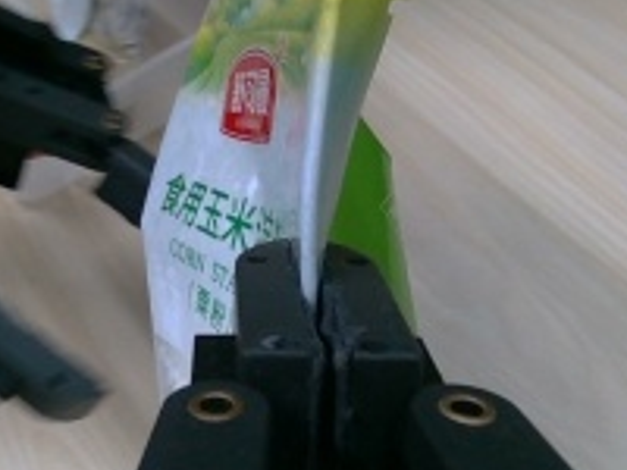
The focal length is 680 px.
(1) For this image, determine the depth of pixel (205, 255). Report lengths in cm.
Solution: About 15.0 centimetres.
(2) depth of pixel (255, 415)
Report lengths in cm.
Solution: About 6.8 centimetres.
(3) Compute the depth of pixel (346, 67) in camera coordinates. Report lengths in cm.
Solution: About 8.9 centimetres.
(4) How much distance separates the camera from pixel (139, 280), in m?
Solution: About 0.297 metres.
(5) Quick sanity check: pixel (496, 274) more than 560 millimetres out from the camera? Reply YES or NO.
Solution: NO.
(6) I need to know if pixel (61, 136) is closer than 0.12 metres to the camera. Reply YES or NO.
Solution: NO.
